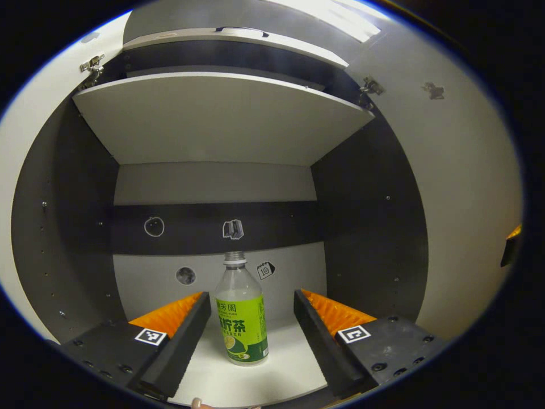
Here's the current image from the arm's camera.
> Let me know how far beyond point (319, 95) point (261, 280) sits along the viewing direction. A rough figure will do.
12cm.
> Tell me how far it is between point (323, 94) and point (196, 135). A rough figure will do.
24cm.
> Let me know the depth of point (259, 197). A rough figure will do.
40cm.
> What is the distance between point (261, 280) and point (283, 309), measured point to point? A rough figure will do.
10cm.
> Measure how far point (259, 197) and point (319, 95) are from each other. A rough figure will do.
27cm.
> How far is point (196, 135) from me, looking through this camera? A rough figure will do.
29cm.
> Compare the depth of point (283, 309) and point (323, 94); which is closer to the camera?
Point (323, 94).
> What's the camera's distance to point (309, 139)? A rough figure will do.
36cm.
